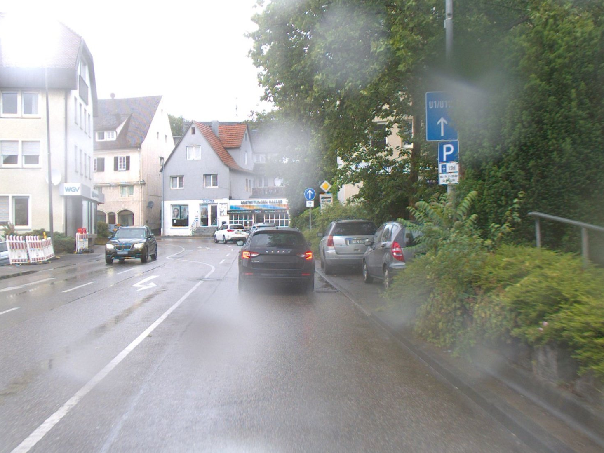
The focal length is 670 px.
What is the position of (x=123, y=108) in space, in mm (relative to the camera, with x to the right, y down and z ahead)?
(-20981, -13266, 77462)

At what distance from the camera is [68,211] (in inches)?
1487

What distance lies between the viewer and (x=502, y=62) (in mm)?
10393

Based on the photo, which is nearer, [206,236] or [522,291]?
[522,291]

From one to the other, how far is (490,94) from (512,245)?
3214 millimetres

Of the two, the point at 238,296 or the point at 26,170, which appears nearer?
the point at 238,296

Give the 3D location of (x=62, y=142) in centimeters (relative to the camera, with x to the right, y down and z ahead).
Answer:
(-1377, -462, 3775)

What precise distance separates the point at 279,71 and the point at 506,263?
1033 cm

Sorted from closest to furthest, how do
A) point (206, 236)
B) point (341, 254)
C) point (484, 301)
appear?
point (484, 301), point (341, 254), point (206, 236)

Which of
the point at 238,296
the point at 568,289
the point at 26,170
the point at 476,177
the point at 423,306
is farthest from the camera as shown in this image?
the point at 26,170

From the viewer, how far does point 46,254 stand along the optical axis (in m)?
31.6

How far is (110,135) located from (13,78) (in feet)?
121

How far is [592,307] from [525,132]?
4693 mm

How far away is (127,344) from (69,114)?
106ft

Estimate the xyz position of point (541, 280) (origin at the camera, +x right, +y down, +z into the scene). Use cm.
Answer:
(211, 45, 595)

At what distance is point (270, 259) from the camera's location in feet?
46.2

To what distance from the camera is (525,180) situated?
30.5ft

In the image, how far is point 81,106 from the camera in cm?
4127

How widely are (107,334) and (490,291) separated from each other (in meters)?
5.27

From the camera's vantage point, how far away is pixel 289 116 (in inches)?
764

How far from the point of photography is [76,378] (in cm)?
667

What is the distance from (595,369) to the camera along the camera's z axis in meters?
4.85
